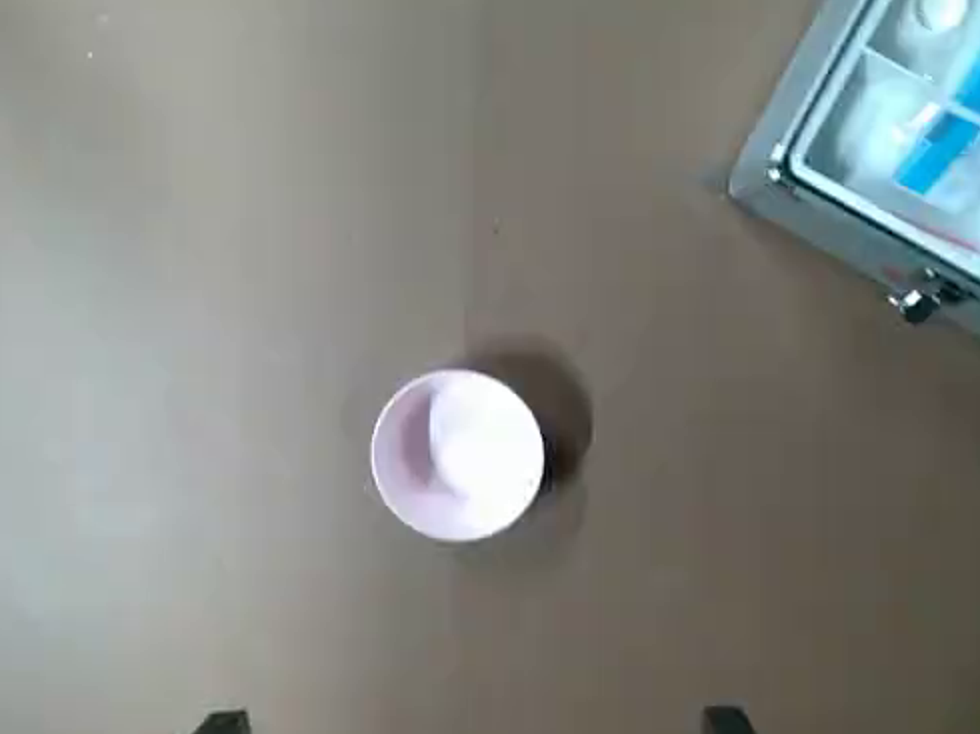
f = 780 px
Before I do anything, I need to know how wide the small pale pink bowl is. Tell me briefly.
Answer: The small pale pink bowl: about 122 mm.
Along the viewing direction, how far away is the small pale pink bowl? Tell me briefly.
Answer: Estimated at 570 mm.
